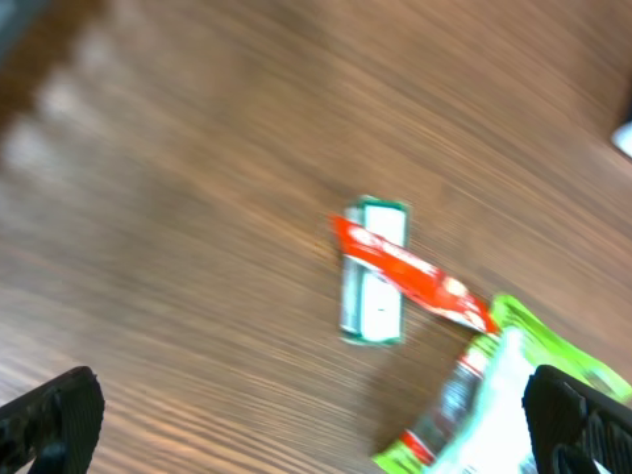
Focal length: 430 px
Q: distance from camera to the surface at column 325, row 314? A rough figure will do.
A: 298 mm from the camera.
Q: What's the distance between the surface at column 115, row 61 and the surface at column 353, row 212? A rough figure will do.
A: It's about 179 mm.
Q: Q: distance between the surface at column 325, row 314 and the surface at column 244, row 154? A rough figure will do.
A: Roughly 122 mm in a straight line.
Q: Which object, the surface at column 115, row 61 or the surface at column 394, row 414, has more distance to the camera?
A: My answer is the surface at column 394, row 414.
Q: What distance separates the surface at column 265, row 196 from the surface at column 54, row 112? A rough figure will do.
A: Roughly 136 mm in a straight line.
